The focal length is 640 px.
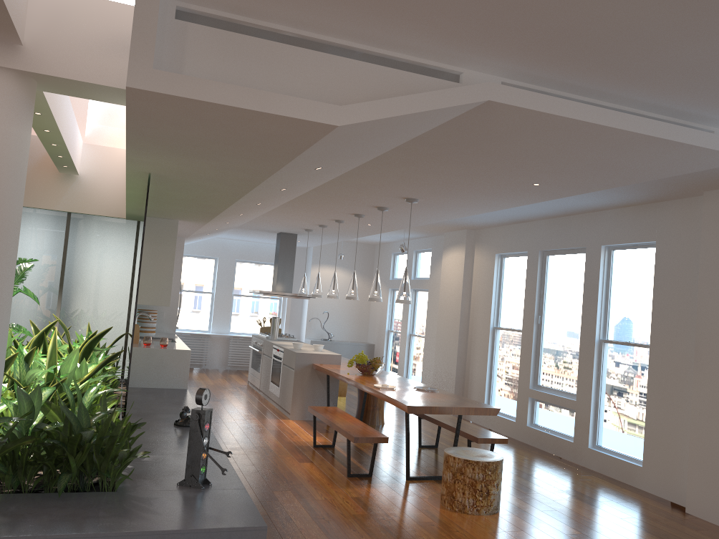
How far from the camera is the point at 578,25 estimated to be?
258cm

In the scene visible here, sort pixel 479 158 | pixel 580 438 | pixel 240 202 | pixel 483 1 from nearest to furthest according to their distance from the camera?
pixel 483 1, pixel 479 158, pixel 240 202, pixel 580 438

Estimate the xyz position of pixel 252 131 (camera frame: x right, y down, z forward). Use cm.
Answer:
(-50, -65, 299)

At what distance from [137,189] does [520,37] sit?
3461 mm

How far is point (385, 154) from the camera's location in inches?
169

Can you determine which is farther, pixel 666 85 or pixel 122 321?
pixel 122 321

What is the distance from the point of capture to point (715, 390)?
16.8ft

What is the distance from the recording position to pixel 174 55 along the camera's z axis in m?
2.67

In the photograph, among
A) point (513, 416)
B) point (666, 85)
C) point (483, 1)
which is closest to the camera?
point (483, 1)

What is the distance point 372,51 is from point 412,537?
3.05 m

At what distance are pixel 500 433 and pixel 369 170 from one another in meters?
4.67

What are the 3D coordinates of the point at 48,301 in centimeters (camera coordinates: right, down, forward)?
(-358, 37, 733)

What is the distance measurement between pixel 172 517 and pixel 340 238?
7.32 metres

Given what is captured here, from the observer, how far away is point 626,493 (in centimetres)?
573

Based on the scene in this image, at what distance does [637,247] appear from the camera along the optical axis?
637 cm

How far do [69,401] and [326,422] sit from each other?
2.64 meters

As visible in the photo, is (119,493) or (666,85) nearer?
(666,85)

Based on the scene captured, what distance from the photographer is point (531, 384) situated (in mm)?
7665

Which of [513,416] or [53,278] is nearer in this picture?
[53,278]

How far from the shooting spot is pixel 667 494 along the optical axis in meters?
5.63

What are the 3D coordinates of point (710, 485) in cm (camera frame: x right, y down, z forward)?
(282, 174, 509)

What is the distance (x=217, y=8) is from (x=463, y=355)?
7.17 meters

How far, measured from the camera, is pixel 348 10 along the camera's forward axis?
103 inches
